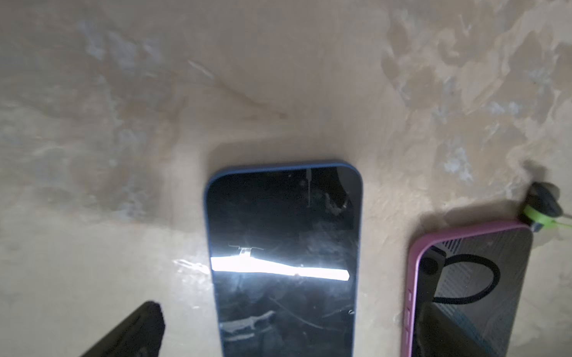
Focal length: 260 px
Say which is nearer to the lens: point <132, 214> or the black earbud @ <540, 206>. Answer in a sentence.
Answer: Depth-wise, of point <132, 214> and the black earbud @ <540, 206>, the nearer is point <132, 214>.
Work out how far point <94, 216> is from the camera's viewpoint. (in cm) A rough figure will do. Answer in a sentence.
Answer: The estimated depth of point <94, 216> from the camera is 11 centimetres.
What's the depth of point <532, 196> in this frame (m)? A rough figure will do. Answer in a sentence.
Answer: The z-distance from the camera to point <532, 196> is 0.14 metres.
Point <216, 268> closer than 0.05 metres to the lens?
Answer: No
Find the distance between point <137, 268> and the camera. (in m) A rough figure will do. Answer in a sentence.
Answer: The z-distance from the camera to point <137, 268> is 0.12 metres.
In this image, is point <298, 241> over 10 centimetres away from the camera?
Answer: Yes
